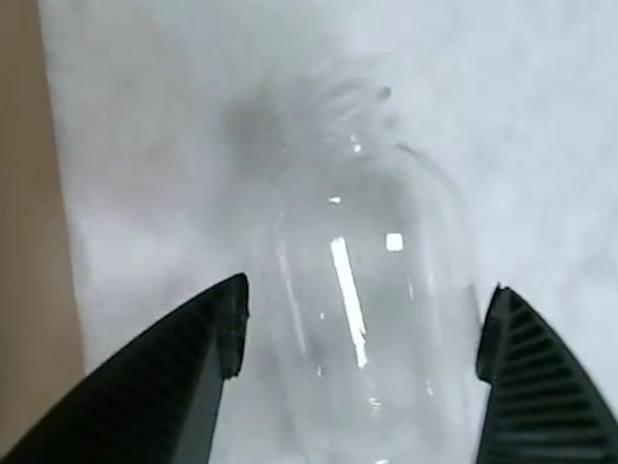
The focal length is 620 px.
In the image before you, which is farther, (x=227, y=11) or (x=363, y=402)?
(x=363, y=402)

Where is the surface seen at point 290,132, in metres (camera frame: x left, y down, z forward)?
(0.004, -0.022, 0.137)

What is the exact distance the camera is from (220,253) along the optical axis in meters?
0.148

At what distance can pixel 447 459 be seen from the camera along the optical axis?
16.6cm

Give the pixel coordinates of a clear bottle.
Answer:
(375, 386)

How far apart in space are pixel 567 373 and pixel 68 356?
10.8 centimetres

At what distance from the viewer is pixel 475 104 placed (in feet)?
0.439

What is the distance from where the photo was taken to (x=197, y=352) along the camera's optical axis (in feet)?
0.372

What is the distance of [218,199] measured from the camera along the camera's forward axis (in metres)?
0.143

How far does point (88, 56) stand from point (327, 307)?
0.256 feet

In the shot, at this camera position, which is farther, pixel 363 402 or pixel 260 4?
pixel 363 402

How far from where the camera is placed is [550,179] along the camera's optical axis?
139 millimetres

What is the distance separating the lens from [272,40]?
0.427 feet

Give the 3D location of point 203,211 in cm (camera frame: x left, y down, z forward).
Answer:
(2.4, -0.5, 14.4)

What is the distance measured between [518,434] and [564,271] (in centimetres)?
6.6

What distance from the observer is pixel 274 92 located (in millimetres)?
134

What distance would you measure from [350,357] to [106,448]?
78 millimetres
